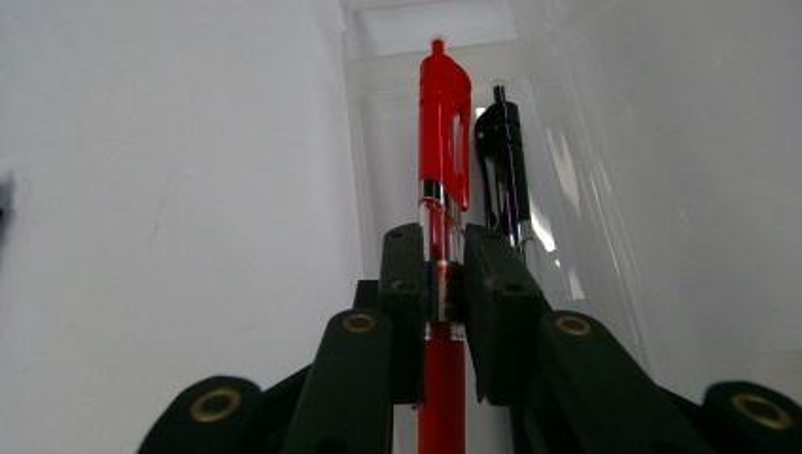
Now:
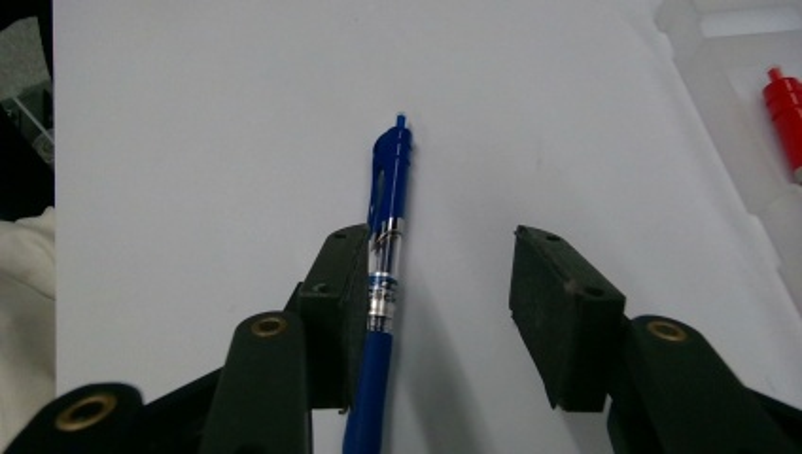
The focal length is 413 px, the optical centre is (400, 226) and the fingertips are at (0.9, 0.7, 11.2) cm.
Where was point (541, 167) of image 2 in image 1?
[157, 235]
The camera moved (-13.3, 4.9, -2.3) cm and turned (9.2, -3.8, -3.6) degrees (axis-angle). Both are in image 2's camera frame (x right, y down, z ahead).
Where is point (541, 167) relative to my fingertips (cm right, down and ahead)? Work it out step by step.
Match in image 1: (157, 235)
Lens distortion: small
With the camera's turn undone = (157, 235) rotated by (-9.2, 3.8, 3.6) degrees = (188, 286)
Disparity in x = 188 − 541 = -353 px
Pixels from centre = 188 − 400 = -212 px
Depth = (focal length × move right − pixels from centre × move ahead) / disparity = (413 × (-13.3) − (-212) × (-2.3)) / (-353) = (-5492.9 − 487.6) / (-353) = -5980.5 / (-353) = 16.9 cm
Right of the camera = (x − centre x) × depth / focal length = (541 − 400) × 16.9 / 413 = 5.8 cm
Down from the camera = (y − centre y) × depth / focal length = (167 − 226) × 16.9 / 413 = -2.4 cm
Offset = (right, down, depth) − fingertips = (5.8, -2.4, 16.9) − (0.9, 0.7, 11.2) = (4.9, -3.1, 5.7) cm
Between the fingers? no
